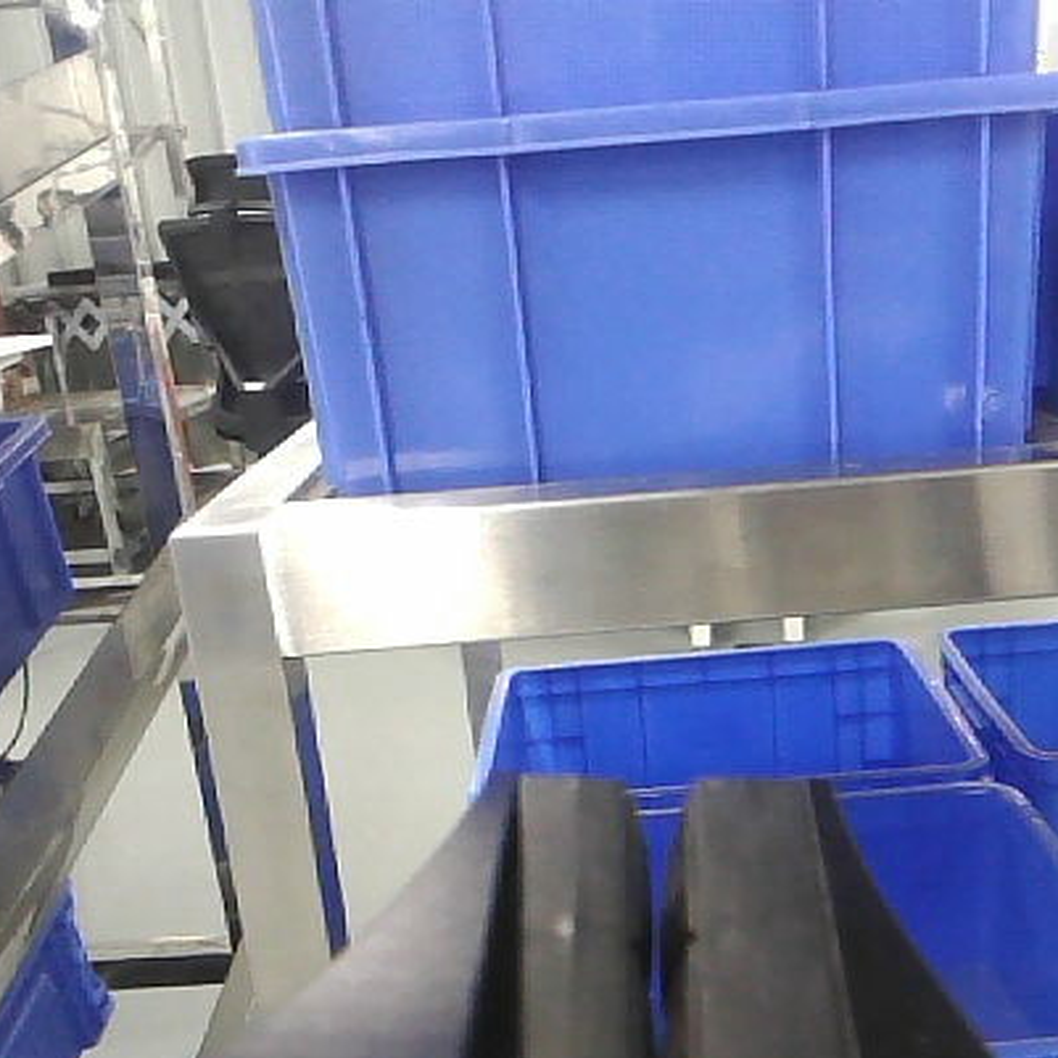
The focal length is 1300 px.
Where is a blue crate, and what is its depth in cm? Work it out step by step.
Pixel: (742, 288)
Opposite edges: (302, 324), (1033, 265)
Span in pixels = √((1033 − 302)² + (324 − 265)²) = 733 px
Real span ≈ 31.6 cm
Depth = focal length × real span ÷ span in pixels = 1300 × 31.6 ÷ 733 = 56.0 cm
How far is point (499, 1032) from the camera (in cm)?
8.3
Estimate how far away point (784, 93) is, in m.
0.54
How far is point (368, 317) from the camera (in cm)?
56.0
